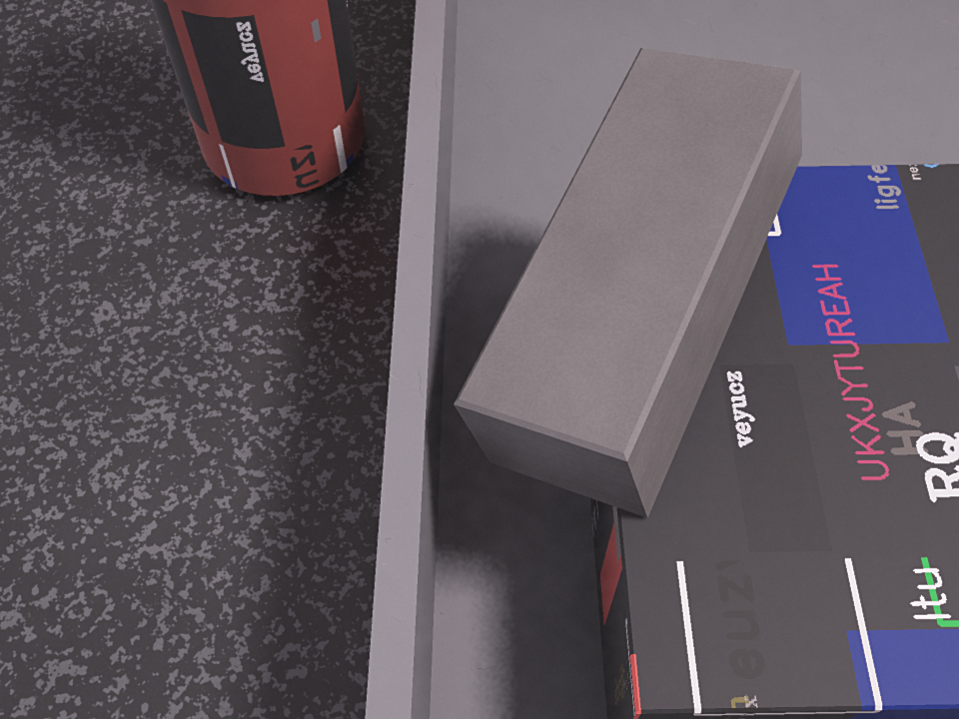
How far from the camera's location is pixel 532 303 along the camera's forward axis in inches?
10.28

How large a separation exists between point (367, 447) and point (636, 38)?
0.725 ft

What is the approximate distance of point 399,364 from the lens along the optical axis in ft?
0.895

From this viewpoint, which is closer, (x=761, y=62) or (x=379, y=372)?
(x=379, y=372)

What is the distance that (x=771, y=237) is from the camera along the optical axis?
12.25 inches

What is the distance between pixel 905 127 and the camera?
41.5 cm

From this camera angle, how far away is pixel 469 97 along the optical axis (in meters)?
0.425

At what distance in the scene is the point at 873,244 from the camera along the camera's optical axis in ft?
1.015

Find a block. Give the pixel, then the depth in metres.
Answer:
(637, 278), 0.256 metres

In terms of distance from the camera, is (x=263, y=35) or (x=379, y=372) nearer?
(x=263, y=35)

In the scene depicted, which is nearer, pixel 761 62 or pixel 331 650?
pixel 331 650

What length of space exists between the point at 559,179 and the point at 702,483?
170mm

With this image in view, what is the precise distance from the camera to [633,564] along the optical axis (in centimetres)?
25.7

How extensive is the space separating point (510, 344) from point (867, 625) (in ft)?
0.359

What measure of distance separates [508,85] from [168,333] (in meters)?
0.172

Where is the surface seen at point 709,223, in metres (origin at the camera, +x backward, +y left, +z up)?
(-0.259, -0.058, 0.034)

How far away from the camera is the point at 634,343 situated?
0.811 ft

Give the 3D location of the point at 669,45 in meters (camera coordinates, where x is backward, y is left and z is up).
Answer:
(-0.441, -0.081, 0.134)
